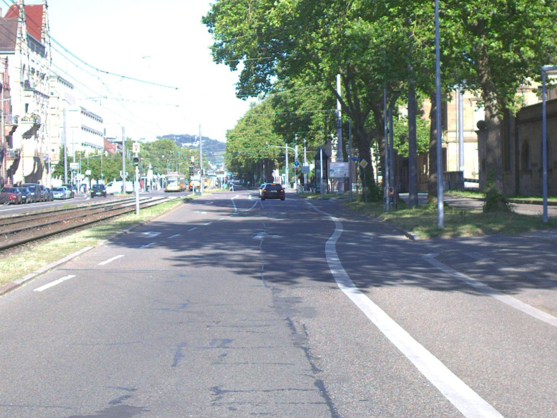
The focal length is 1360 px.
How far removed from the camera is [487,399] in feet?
32.1

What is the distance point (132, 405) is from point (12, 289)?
30.8 feet

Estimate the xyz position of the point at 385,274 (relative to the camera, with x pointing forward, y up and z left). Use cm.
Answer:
(2322, -111, -184)

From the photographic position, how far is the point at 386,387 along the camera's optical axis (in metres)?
10.2

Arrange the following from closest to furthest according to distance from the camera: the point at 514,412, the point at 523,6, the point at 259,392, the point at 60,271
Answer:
the point at 514,412 < the point at 259,392 < the point at 60,271 < the point at 523,6

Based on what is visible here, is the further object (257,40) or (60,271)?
(257,40)

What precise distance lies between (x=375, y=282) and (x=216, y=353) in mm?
8961

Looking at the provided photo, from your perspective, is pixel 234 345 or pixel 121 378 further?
pixel 234 345

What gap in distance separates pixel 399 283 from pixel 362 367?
9517mm

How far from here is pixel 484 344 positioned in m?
13.4

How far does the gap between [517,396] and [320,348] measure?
3076 millimetres

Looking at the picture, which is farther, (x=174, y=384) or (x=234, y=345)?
(x=234, y=345)

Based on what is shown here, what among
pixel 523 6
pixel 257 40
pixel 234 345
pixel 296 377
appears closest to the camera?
pixel 296 377

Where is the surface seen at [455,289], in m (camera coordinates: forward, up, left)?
(20.15, -1.18, -2.62)

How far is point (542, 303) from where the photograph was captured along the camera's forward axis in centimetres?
1800

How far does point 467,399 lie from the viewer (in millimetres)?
9752

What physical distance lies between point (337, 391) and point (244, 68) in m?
66.7

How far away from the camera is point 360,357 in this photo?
12.0 meters

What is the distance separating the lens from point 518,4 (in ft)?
139

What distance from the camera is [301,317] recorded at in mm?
15515

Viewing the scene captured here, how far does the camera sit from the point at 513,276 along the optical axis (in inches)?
879

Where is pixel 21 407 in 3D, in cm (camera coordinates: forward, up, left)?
(918, -134, 174)

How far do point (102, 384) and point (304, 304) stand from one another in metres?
7.35
